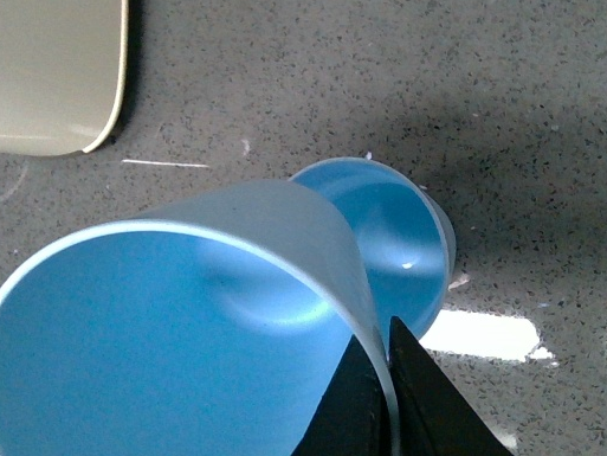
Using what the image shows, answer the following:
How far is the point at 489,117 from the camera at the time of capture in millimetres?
223

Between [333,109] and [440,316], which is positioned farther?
[333,109]

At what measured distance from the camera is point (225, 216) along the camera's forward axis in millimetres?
85

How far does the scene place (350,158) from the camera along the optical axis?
0.183m

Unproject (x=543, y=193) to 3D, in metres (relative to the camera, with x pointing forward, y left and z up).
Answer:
(0.213, -0.112, 0.016)

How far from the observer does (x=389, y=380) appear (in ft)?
0.252

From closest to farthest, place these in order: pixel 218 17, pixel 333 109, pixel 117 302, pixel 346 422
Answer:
pixel 346 422 → pixel 117 302 → pixel 333 109 → pixel 218 17

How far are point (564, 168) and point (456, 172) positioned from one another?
49 mm

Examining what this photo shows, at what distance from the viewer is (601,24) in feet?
0.655

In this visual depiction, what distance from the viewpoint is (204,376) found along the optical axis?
0.142 metres

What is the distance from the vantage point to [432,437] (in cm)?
6.6

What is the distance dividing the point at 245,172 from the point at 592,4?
19.7cm

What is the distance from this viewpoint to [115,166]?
0.336m

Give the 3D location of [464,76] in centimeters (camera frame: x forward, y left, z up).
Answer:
(22.7, -7.9, 7.5)

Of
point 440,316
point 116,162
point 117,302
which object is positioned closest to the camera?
point 117,302

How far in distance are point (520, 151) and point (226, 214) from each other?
17.9cm

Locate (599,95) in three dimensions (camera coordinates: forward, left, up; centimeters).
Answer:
(20.1, -13.2, 5.9)

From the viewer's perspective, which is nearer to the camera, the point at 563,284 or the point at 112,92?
the point at 563,284

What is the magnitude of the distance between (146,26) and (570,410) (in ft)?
1.101

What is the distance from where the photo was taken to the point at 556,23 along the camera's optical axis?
0.208 metres

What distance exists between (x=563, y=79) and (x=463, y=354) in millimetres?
140

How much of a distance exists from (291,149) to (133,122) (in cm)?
12.5
